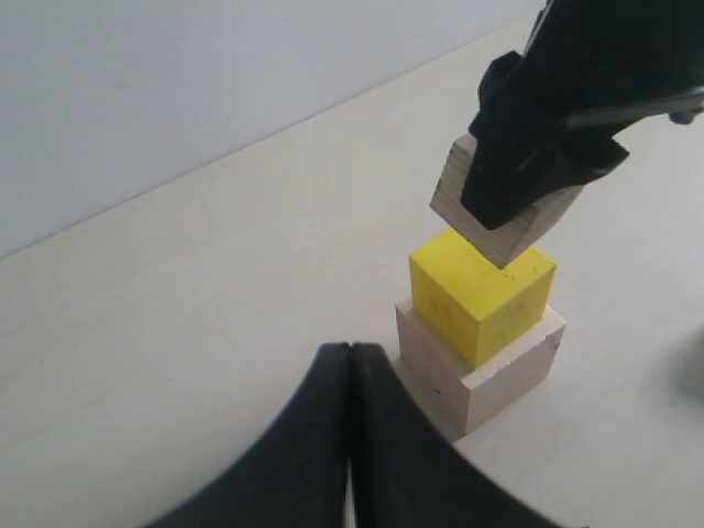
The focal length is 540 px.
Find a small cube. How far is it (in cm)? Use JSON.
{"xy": [473, 395], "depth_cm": 33.6}
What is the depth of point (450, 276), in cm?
31.0
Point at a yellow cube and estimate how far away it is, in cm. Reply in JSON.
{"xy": [480, 305], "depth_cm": 29.6}
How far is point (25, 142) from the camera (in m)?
0.488
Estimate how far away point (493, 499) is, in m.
0.064
